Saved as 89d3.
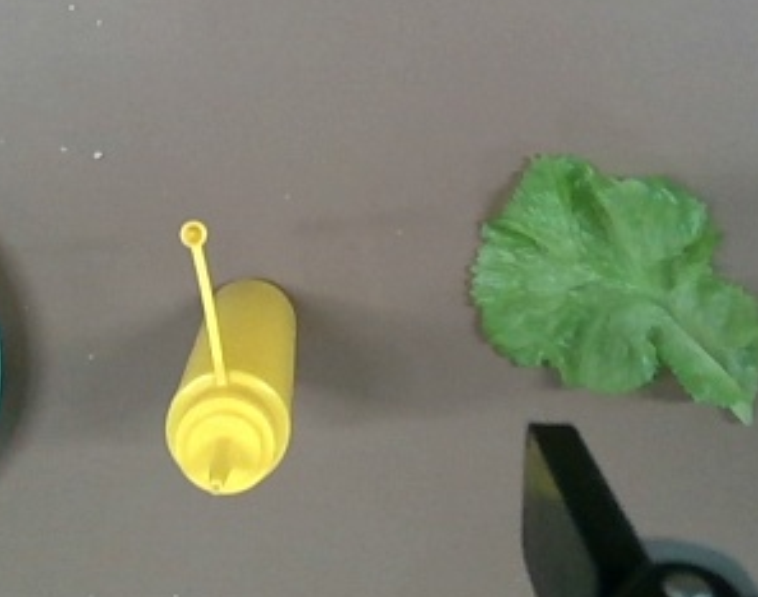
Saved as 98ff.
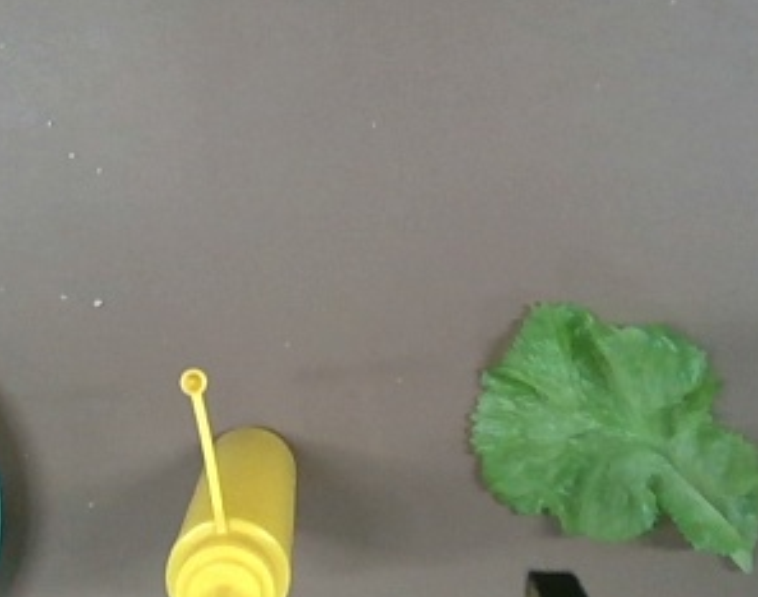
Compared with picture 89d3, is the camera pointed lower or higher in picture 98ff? higher
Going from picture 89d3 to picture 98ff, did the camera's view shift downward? no
